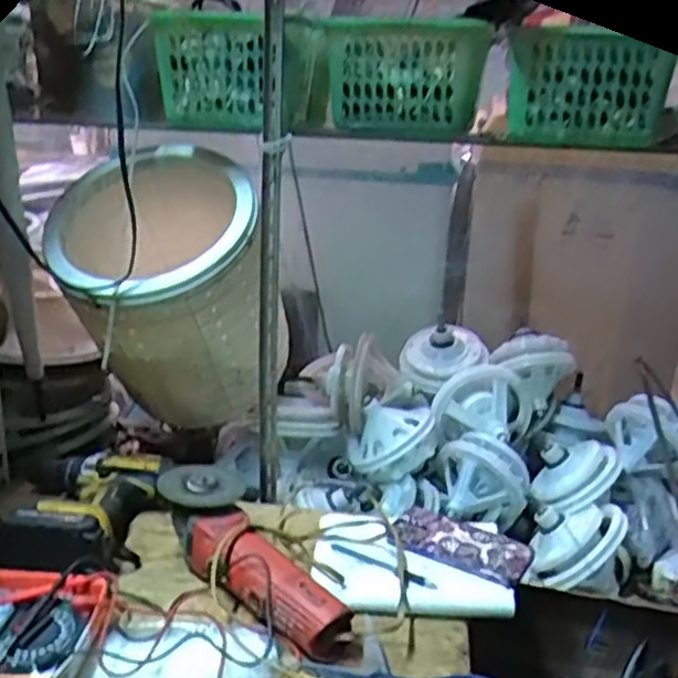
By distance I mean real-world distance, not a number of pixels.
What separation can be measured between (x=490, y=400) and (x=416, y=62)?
0.534 m

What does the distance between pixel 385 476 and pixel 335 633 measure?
446 mm

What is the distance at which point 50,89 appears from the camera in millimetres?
1000

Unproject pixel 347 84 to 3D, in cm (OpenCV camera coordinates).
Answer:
(1.0, -30.2, 89.1)

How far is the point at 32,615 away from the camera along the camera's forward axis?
0.682 m

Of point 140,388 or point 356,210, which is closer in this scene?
point 140,388

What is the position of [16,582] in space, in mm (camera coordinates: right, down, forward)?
(-319, 240, 734)

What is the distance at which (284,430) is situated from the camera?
1155mm

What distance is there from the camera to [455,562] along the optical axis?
838 millimetres

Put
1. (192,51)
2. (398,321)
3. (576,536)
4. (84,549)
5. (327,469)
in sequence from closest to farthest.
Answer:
(84,549) < (192,51) < (576,536) < (327,469) < (398,321)

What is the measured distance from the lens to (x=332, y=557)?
32.59 inches

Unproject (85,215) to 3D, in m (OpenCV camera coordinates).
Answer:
(-0.351, -0.171, 1.035)

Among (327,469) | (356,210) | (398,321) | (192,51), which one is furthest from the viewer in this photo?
(398,321)

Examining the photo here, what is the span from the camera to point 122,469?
937mm

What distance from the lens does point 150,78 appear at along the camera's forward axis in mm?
954

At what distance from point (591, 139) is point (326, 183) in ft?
1.780

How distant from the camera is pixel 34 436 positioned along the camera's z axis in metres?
1.124

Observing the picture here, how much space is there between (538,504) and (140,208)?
73.6 centimetres

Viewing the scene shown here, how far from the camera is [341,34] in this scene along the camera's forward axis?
87.2cm

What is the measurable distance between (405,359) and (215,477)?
0.490m

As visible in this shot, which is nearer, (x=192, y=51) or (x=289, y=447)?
(x=192, y=51)

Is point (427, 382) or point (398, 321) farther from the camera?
point (398, 321)

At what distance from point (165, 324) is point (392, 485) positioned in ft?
1.366
